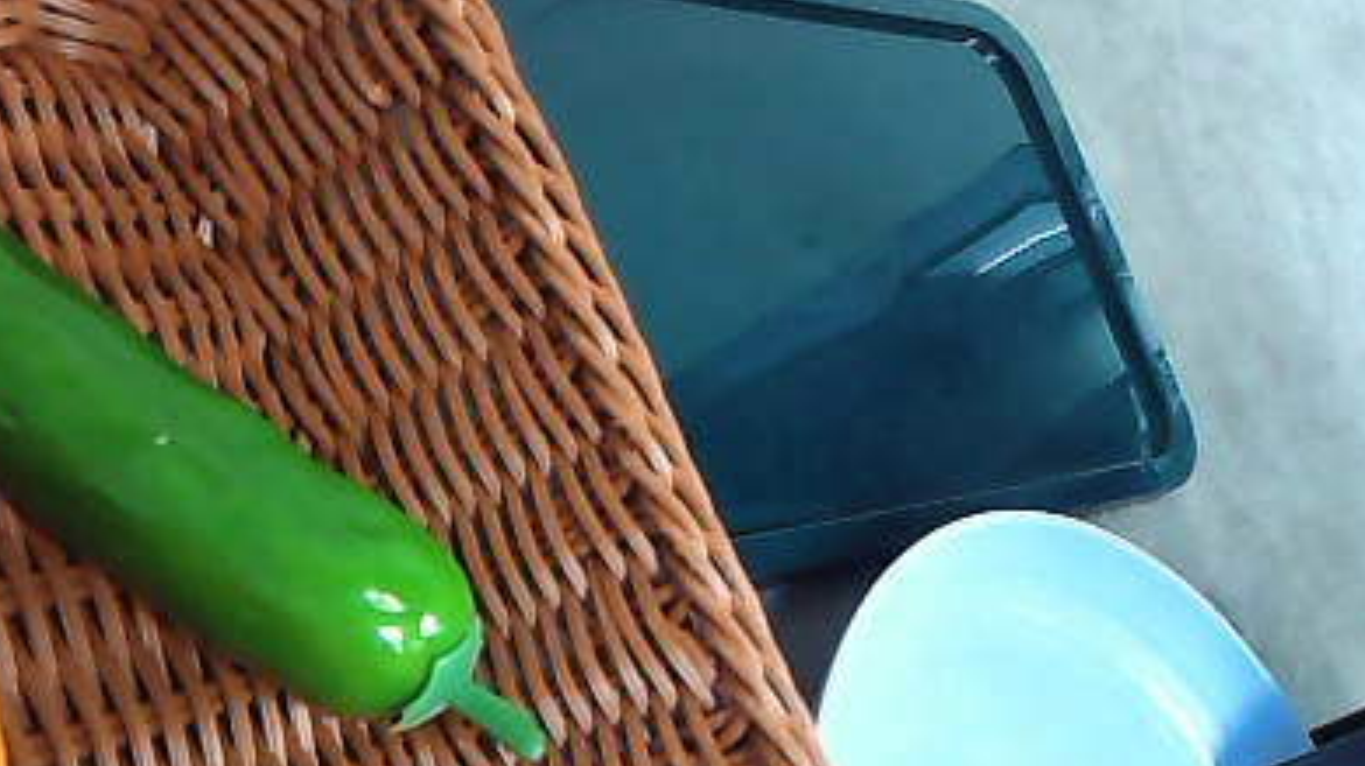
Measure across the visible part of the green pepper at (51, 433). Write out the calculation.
Actual span ≈ 2.9 cm
Endpoints: (3, 488), (137, 336)
Span in pixels = √((137 − 3)² + (488 − 336)²) = 203 px
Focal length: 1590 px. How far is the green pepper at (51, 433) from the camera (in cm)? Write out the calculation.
Depth = focal length × actual span ÷ span in pixels = 1590 × 2.9 ÷ 203 = 22.7 cm
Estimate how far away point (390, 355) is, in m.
0.274
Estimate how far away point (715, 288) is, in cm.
37.5
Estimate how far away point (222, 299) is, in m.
0.279
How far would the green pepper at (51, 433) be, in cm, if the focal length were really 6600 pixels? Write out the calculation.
Depth = focal length × actual span ÷ span in pixels = 6600 × 2.9 ÷ 203 = 94.3 cm
